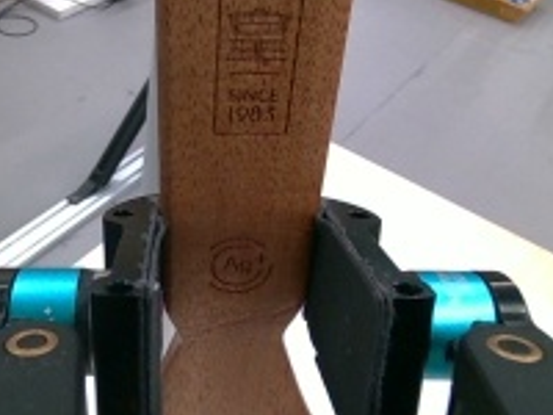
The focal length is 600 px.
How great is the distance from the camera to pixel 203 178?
84mm

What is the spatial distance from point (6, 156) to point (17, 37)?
0.666m

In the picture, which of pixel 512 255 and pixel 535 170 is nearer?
pixel 512 255

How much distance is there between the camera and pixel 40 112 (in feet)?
5.595

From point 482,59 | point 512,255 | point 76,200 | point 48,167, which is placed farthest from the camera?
point 482,59

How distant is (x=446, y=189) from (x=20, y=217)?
119.9 cm

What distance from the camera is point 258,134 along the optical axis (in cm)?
8.3

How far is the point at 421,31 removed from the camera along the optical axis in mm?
2660

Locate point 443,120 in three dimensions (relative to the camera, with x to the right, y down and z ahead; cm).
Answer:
(54.9, -29.2, 214.1)

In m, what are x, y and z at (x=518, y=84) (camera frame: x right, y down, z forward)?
(0.899, -0.465, 2.455)

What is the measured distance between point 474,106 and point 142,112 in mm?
1283

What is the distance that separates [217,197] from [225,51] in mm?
20

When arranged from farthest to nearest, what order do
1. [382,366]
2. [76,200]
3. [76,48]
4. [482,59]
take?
[482,59] → [76,48] → [76,200] → [382,366]

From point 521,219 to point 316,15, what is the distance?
186.1 cm

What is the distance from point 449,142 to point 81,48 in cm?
126.6

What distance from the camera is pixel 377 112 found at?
6.895 ft

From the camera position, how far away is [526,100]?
7.759ft

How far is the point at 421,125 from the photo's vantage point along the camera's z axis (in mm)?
2093

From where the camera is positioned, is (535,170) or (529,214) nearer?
(529,214)

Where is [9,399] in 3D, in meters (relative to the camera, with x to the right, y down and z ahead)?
(-0.026, 0.019, 0.055)

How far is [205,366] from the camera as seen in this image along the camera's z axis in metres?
0.092

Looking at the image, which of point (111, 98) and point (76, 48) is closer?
point (111, 98)

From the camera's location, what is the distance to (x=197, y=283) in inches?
3.50
